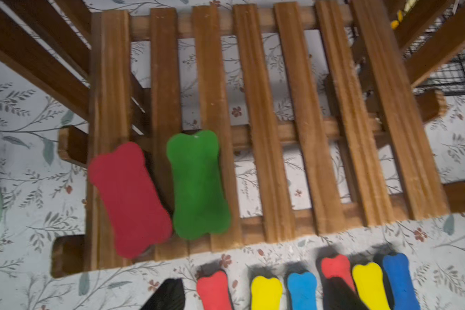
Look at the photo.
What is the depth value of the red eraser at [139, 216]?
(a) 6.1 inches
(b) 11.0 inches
a
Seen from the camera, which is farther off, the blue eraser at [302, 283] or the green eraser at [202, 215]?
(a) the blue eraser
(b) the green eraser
a
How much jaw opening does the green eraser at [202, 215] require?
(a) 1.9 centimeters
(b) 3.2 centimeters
b
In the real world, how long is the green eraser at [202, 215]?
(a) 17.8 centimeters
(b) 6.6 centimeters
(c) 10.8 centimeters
b
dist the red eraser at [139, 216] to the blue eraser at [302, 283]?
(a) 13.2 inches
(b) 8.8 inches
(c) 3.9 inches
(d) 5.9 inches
b
